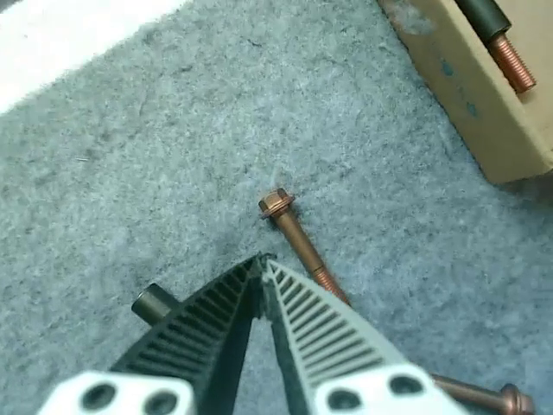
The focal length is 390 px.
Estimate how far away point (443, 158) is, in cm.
20.5
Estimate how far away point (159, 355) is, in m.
0.085
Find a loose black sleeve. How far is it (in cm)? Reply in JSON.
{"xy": [155, 304], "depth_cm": 19.7}
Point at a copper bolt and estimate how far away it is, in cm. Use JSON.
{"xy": [296, 241], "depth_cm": 19.8}
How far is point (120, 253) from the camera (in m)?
0.216
